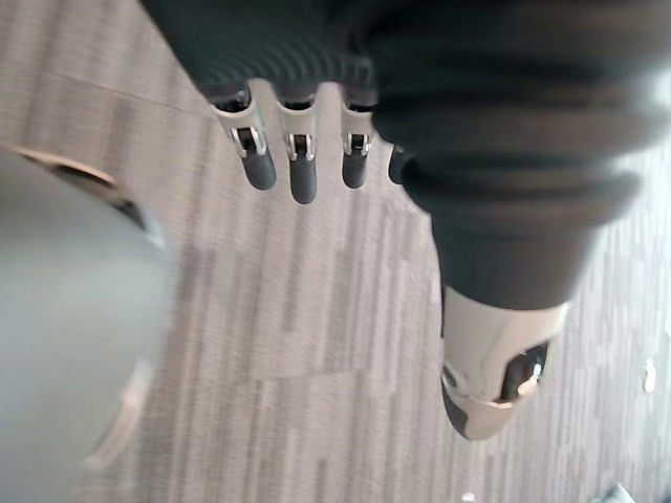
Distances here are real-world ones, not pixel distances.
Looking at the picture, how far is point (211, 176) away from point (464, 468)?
1.017 m

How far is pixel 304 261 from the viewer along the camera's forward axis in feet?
2.137

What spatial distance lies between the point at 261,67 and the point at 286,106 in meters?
0.090

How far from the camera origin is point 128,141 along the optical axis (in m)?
0.486

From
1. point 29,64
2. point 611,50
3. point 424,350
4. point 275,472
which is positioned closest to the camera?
point 611,50

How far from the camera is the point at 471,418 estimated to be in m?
0.151

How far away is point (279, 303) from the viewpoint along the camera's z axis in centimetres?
62.1

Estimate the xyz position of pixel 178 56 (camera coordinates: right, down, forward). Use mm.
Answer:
(-32, -39, 62)

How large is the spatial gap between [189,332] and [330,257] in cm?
30.4

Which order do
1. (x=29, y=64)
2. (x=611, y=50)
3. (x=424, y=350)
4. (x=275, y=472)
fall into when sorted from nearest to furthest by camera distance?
(x=611, y=50) < (x=29, y=64) < (x=275, y=472) < (x=424, y=350)

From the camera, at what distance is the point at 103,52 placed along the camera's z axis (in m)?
0.468

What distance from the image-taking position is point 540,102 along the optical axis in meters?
0.047

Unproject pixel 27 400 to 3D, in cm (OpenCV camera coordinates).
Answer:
(-14.7, 6.7, 14.7)

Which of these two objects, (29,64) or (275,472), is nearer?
(29,64)

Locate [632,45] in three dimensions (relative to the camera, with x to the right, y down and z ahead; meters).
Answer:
(0.054, -0.039, 0.059)

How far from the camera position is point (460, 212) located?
2.47 inches

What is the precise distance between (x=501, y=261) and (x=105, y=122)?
59.1cm

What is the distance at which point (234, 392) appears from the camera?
1.885 feet

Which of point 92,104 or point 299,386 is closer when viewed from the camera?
point 92,104

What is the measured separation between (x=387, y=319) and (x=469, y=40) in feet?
2.466

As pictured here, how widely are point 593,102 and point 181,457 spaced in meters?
0.669

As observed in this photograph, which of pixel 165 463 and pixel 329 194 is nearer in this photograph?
pixel 165 463

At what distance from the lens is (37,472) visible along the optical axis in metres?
0.149
